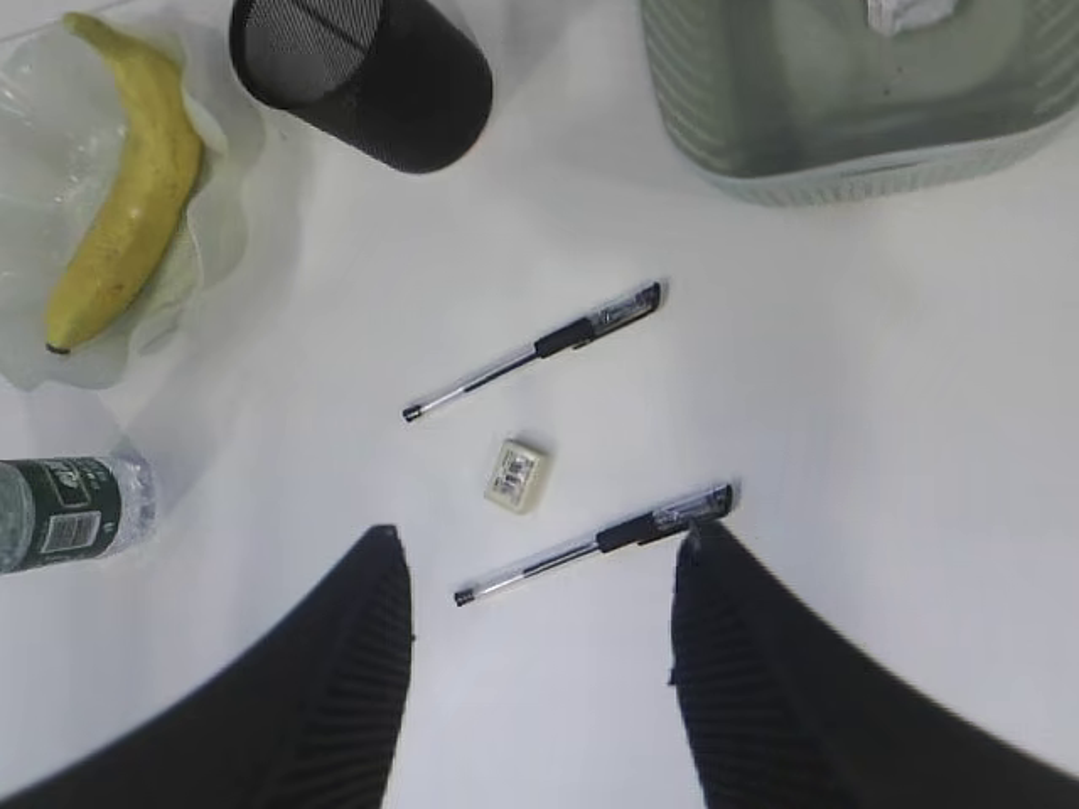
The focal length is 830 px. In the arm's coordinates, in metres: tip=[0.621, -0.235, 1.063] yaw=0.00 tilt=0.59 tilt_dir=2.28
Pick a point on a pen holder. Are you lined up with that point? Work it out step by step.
Pen holder: at (365, 76)
Spot straight below the gripper: (765, 432)
Gap right in the image ~ -0.152 m
Gap up in the image ~ 0.152 m
Image right, in the arm's axes = (cos(yaw), sin(yaw)) = (cos(0.00), sin(0.00)) = (1.000, 0.000)
Image up, in the arm's axes = (-sin(yaw), cos(yaw)) = (0.000, 1.000)
Move = gap right * image right + gap up * image up = -0.152 * (1.000, 0.000) + 0.152 * (0.000, 1.000) = (-0.152, 0.152) m
New position = tip + move = (0.621, -0.235) + (-0.152, 0.152) = (0.469, -0.083) m
Length of the move = sqrt((-0.152)**2 + 0.152**2) = 0.215 m
Lined up (within 0.02 m)? 0.215 >= 0.02, so no
